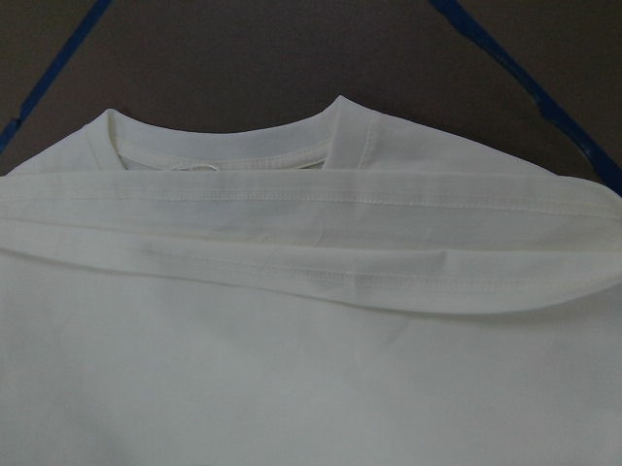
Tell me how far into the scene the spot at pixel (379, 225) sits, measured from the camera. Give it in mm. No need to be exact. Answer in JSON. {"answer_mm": 256}
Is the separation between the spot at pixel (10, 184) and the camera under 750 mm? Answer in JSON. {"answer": true}
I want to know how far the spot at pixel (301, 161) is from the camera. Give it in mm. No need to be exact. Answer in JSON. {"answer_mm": 271}
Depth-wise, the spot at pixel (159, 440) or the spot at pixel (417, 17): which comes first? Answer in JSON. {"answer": "spot at pixel (417, 17)"}
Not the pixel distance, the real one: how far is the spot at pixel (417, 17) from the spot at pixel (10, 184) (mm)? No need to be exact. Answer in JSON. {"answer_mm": 314}
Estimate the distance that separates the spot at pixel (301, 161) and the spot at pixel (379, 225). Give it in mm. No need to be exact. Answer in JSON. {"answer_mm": 61}
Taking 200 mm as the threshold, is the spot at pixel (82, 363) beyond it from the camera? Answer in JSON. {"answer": true}
